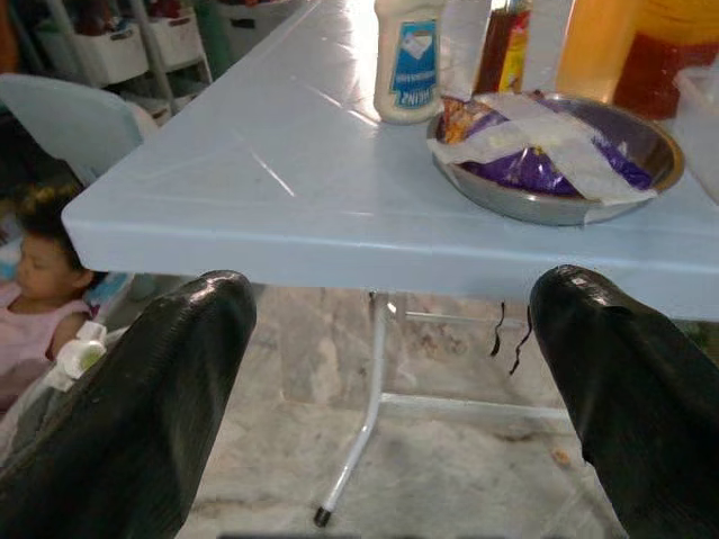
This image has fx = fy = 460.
Query: The surface at column 446, row 490 and the surface at column 445, row 259: which is further from the camera?
Result: The surface at column 446, row 490
Query: The surface at column 581, row 62 and the surface at column 197, row 209: which is further from the camera?
Result: The surface at column 581, row 62
Query: The surface at column 323, row 215 and the surface at column 452, row 362: which is further from the camera?
Result: The surface at column 452, row 362
Query: Need depth of the surface at column 537, row 172 from the camera. (Unit: centimeters)
Result: Around 27.8 cm
Query: How far is it from the surface at column 323, row 215 over to the surface at column 452, row 362? (Unit: centimeters)
Result: Around 85.5 cm
Query: How far is the surface at column 581, row 62 away from the surface at column 446, row 490? (Unit: centimeters)
Result: Around 77.4 cm
Query: Please determine how far apart the surface at column 197, row 209 and the surface at column 537, row 172 are. (Unit: centimeters)
Result: Around 21.9 cm
